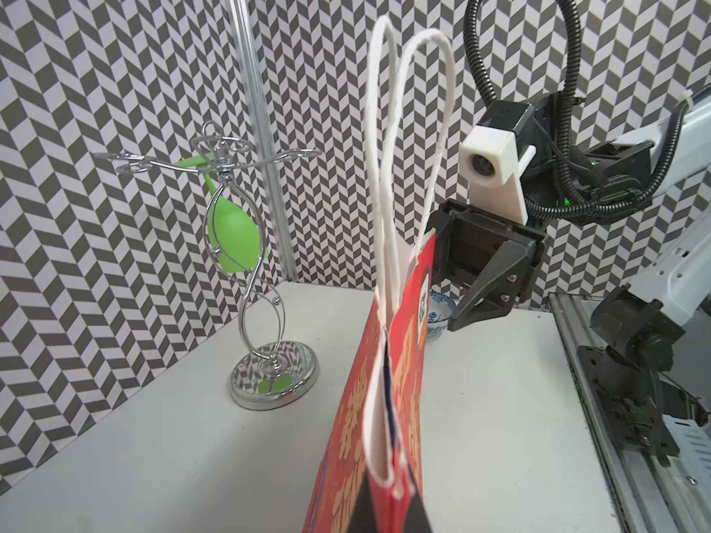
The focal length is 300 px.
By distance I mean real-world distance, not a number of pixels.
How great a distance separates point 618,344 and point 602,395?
9.1cm

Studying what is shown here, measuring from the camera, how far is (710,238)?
0.325 m

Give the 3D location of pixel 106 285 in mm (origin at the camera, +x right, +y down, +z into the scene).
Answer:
(-391, 31, 498)

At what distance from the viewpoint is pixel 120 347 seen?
0.517m

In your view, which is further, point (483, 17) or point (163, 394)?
point (483, 17)

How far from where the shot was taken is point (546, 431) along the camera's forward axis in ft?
1.230

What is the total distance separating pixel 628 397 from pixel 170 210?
802mm

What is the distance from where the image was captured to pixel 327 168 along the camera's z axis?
0.780 metres

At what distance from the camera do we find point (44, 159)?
43.1cm

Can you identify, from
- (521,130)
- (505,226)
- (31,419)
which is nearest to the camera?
(521,130)

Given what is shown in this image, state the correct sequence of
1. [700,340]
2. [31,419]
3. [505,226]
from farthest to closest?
1. [700,340]
2. [31,419]
3. [505,226]

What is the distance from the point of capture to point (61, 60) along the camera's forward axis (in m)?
0.448

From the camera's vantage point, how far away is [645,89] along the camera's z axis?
1.683ft

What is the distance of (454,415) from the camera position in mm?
410

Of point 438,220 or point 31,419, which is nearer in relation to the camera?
point 438,220

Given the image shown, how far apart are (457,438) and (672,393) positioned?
1.082 feet

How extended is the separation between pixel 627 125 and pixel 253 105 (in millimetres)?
786

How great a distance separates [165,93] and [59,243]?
299mm

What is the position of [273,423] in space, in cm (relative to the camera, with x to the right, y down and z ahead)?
(-11.7, 21.8, 43.2)

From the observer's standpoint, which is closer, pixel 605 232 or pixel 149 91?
pixel 149 91

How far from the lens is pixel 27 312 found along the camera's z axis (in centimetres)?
41.4

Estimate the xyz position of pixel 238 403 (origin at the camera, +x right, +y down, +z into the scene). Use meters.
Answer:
(-0.182, 0.206, 0.470)
